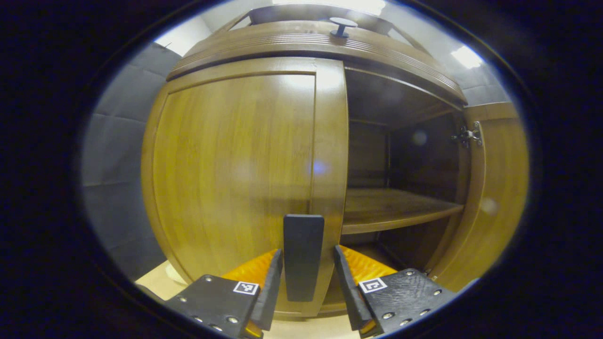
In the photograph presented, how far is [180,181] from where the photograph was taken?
4.62 inches

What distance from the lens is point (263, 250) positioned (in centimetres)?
11.8

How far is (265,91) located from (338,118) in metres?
0.069

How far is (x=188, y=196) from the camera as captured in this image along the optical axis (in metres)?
0.117

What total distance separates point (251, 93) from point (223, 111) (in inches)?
1.23

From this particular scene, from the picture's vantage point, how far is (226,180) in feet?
0.379

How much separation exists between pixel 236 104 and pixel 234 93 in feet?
0.050

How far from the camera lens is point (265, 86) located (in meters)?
0.113

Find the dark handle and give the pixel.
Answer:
(304, 257)

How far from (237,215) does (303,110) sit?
0.377 feet

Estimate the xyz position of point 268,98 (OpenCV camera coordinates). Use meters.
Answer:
(-0.028, -0.072, 0.113)

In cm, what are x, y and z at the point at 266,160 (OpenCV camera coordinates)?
(-2.7, -1.0, 11.5)

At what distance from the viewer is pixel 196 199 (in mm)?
117

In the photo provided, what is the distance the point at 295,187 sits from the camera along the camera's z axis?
0.379 feet

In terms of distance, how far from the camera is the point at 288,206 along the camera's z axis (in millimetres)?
117

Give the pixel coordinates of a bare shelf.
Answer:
[395,206]
